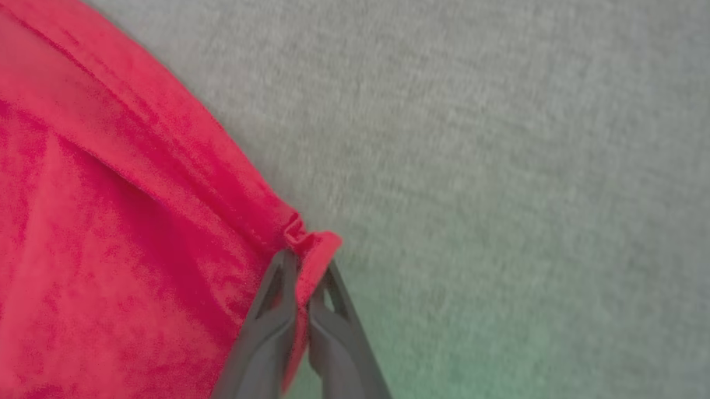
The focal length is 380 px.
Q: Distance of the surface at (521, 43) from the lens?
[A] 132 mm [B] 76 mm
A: A
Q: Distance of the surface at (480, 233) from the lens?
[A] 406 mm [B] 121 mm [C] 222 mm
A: B
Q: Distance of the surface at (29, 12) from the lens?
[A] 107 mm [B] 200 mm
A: A
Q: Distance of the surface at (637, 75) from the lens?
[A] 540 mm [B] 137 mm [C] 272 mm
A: B
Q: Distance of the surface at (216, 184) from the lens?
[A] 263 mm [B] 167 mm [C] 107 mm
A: C
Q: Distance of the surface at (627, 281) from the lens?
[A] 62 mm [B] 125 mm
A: B
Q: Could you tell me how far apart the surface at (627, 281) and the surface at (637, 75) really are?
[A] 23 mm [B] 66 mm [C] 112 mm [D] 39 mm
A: B
